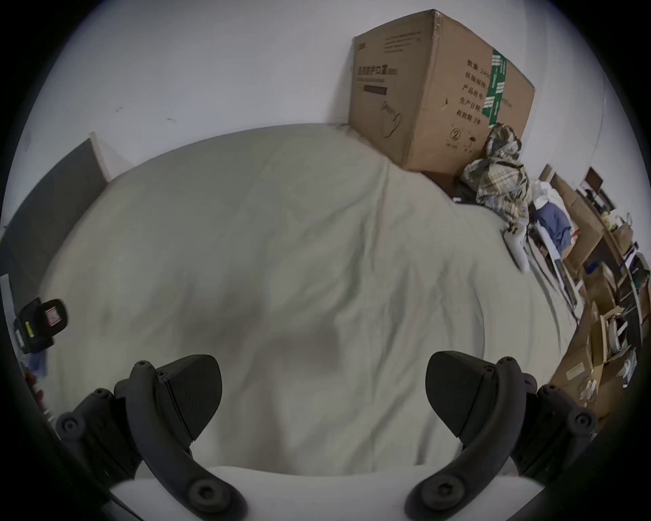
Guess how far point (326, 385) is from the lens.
15.7 cm

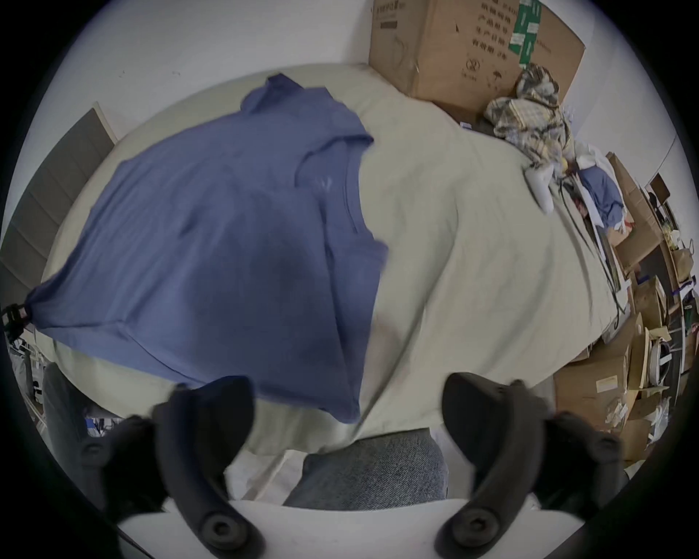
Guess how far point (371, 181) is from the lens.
20.8 cm

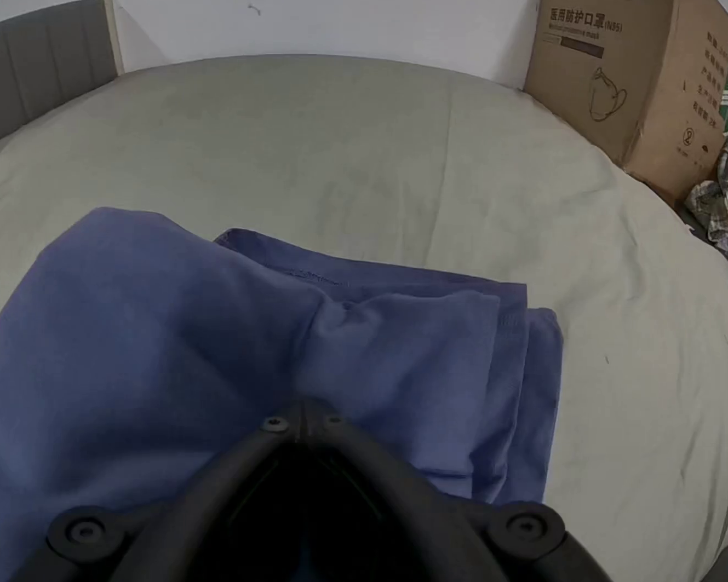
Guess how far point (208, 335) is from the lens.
11.4 cm

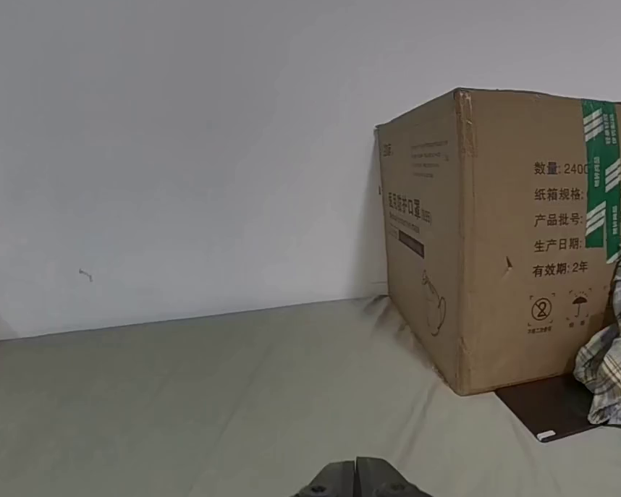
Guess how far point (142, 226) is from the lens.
114.3 cm

